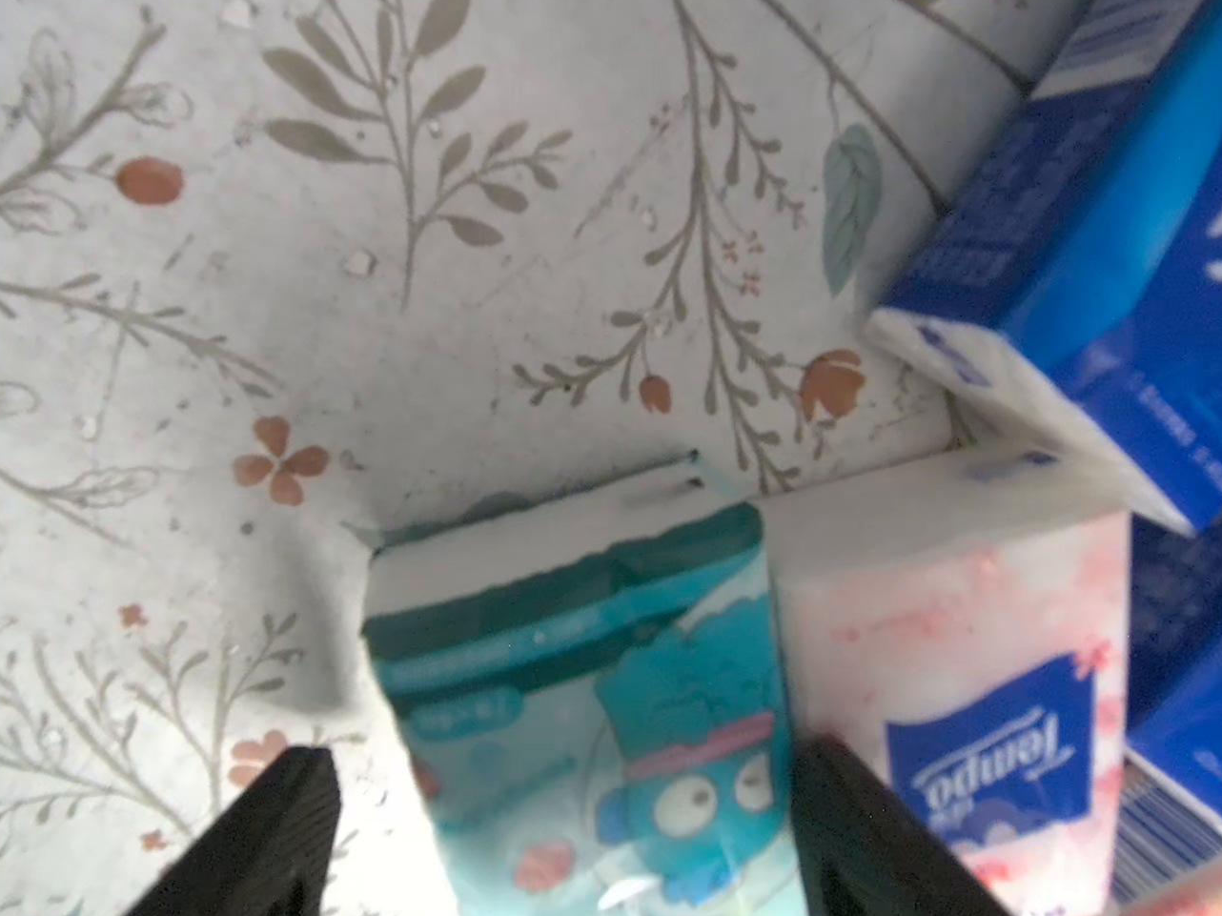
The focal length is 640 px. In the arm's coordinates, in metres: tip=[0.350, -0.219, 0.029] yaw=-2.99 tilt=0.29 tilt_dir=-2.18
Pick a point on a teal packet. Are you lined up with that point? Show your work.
Teal packet: pixel (581, 665)
Spot straight below the gripper: (552, 776)
Error right in the picture: about 0.002 m
Error up in the picture: about 0.025 m
Picture right, in the arm's axes = (cos(yaw), sin(yaw)) = (cos(-2.99), sin(-2.99)) = (-0.989, -0.151)
Picture up, in the arm's axes = (-sin(yaw), cos(yaw)) = (0.151, -0.989)
Move = error right * picture right + error up * picture up = 0.002 * (-0.989, -0.151) + 0.025 * (0.151, -0.989) = (0.002, -0.025) m
New position = tip + move = (0.350, -0.219) + (0.002, -0.025) = (0.352, -0.244) m
Distance to move = sqrt(0.002^2 + (-0.025)^2) = 0.025 m
Lined up (within 0.02 m)? 0.025 >= 0.02, so no
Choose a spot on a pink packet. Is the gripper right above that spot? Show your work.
Pink packet: pixel (947, 635)
Spot straight below the gripper: (552, 776)
Error right in the picture: about 0.051 m
Error up in the picture: about 0.024 m
Picture right, in the arm's axes = (cos(yaw), sin(yaw)) = (cos(-2.99), sin(-2.99)) = (-0.989, -0.151)
Picture up, in the arm's axes = (-sin(yaw), cos(yaw)) = (0.151, -0.989)
Move = error right * picture right + error up * picture up = 0.051 * (-0.989, -0.151) + 0.024 * (0.151, -0.989) = (-0.047, -0.031) m
New position = tip + move = (0.350, -0.219) + (-0.047, -0.031) = (0.303, -0.250) m
Distance to move = sqrt((-0.047)^2 + (-0.031)^2) = 0.056 m
Lined up (within 0.02 m)? 0.056 >= 0.02, so no
